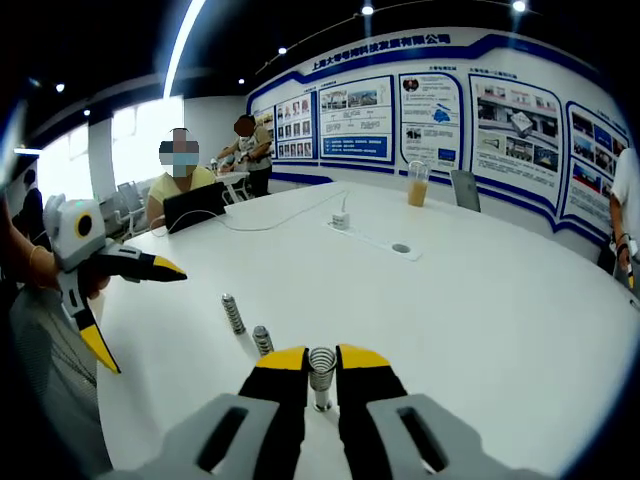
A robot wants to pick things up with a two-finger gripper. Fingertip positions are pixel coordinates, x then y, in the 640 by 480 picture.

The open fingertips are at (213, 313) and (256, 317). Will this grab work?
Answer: Yes

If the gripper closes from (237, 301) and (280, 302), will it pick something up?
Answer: No

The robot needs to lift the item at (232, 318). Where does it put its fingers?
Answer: [[214, 324], [253, 307]]

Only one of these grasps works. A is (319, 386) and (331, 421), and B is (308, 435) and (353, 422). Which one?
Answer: A

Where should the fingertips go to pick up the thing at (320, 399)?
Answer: [[293, 410], [351, 396]]

